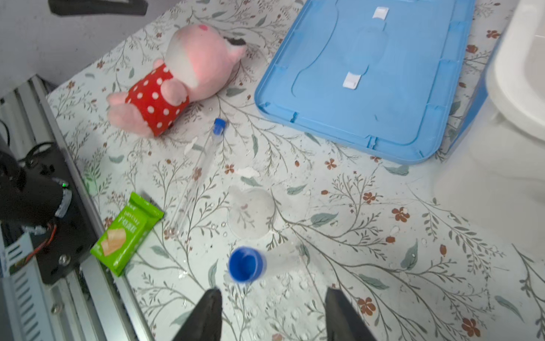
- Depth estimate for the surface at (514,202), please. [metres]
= 0.188
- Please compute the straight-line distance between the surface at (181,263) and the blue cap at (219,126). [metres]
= 0.172
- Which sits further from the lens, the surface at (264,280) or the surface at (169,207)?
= surface at (169,207)
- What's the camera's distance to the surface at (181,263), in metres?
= 0.294
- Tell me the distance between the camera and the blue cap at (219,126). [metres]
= 0.349
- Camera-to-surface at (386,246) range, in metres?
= 0.263
